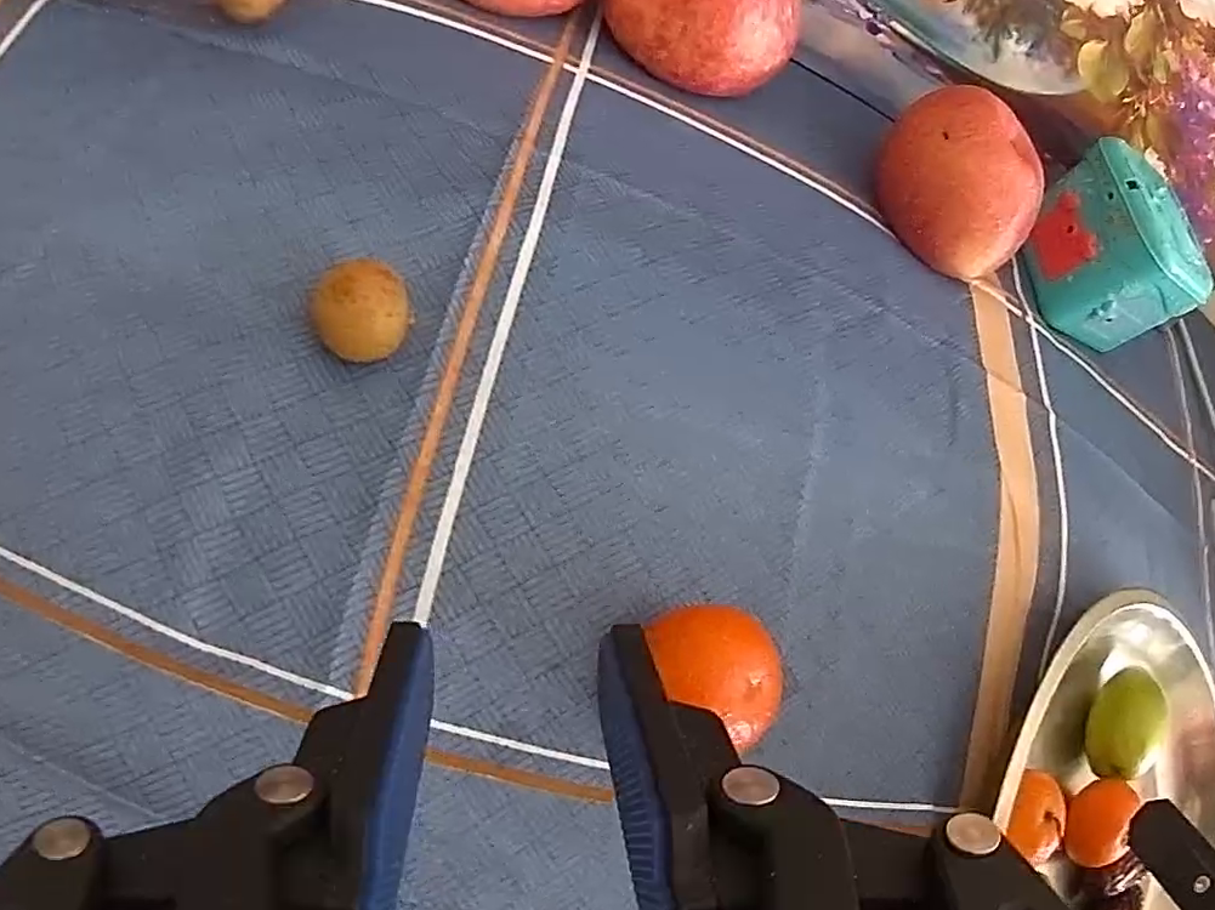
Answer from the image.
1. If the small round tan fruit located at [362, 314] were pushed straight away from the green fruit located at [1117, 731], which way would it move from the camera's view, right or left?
left
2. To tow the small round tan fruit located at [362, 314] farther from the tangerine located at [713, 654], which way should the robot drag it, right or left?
left
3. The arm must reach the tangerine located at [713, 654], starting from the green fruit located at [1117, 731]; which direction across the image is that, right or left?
left
